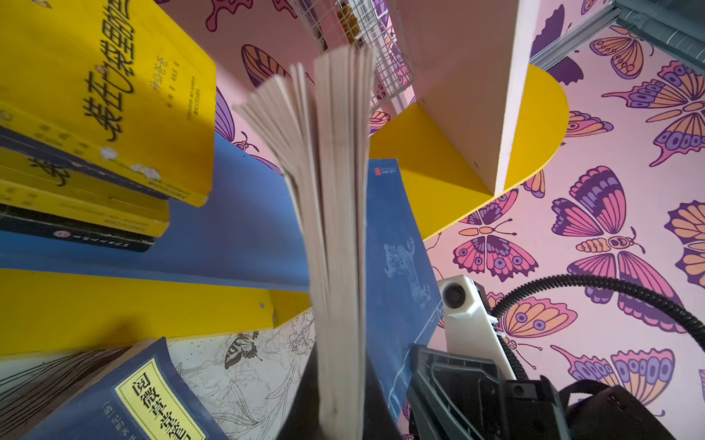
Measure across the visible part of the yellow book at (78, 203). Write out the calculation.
Real span ≈ 2.3 cm
Edges: (74, 219), (87, 175)
Span in pixels = √((87 − 74)² + (219 − 175)²) = 46 px
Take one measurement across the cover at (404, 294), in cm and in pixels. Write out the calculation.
Real span ≈ 13.5 cm
Edges: (404, 189), (404, 398)
Span in pixels = 398 − 189 = 209 px
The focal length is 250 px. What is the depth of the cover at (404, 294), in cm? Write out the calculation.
Distance from the camera = focal length × real span ÷ span in pixels = 250 × 13.5 ÷ 209 = 16.1 cm
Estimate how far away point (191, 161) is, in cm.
15.5
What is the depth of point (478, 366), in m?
0.168
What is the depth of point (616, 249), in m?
0.508
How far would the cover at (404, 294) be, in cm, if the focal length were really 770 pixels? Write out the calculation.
Distance from the camera = focal length × real span ÷ span in pixels = 770 × 13.5 ÷ 209 = 49.7 cm
